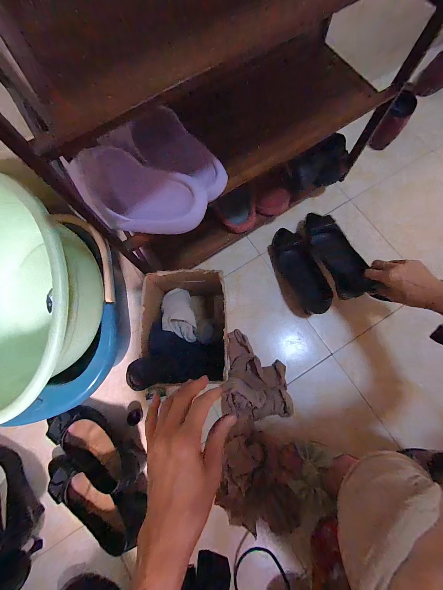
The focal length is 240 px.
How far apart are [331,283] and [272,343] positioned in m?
0.193

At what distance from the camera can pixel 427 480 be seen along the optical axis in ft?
0.672

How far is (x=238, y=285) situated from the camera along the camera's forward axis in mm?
616

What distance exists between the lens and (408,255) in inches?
24.26

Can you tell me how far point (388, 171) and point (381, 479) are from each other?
2.604 ft

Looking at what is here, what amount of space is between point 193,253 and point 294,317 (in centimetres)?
29.7

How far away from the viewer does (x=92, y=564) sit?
0.466 metres

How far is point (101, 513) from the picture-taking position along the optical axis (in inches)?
18.59

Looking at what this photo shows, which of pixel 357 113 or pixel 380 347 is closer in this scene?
pixel 357 113

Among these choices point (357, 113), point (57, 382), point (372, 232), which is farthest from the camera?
point (372, 232)

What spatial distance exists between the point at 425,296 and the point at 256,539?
0.556m

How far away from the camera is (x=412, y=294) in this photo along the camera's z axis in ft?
1.292

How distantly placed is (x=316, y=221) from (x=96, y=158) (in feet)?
1.554

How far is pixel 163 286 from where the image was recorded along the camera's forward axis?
536 millimetres

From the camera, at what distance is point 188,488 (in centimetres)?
20.7

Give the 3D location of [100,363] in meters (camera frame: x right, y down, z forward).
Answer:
(-0.214, 0.122, 0.422)

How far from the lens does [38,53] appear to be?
311 millimetres

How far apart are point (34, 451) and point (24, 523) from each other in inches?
5.08

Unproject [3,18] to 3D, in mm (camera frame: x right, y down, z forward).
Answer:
(-255, -323, 279)

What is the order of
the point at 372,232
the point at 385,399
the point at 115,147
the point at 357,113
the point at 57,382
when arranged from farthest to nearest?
the point at 372,232 > the point at 385,399 > the point at 357,113 > the point at 57,382 > the point at 115,147

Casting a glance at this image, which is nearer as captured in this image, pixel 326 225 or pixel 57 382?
pixel 57 382

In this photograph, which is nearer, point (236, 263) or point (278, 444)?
point (278, 444)

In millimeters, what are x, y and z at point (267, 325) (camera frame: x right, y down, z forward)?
(113, 76, 587)
